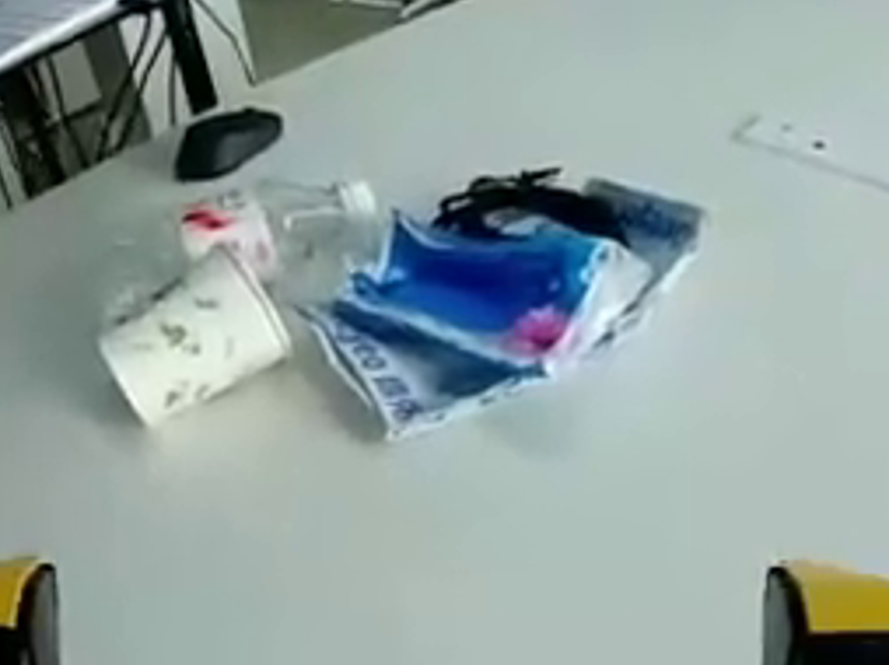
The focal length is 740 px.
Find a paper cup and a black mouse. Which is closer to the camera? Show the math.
Paper cup: pixel (208, 334), depth ≈ 33.6 cm
Black mouse: pixel (225, 141), depth ≈ 57.8 cm
Compare the depths: 33.6 < 57.8
Closer to the camera: paper cup
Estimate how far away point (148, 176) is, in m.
0.602
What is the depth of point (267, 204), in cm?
42.0
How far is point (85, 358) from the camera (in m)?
0.409
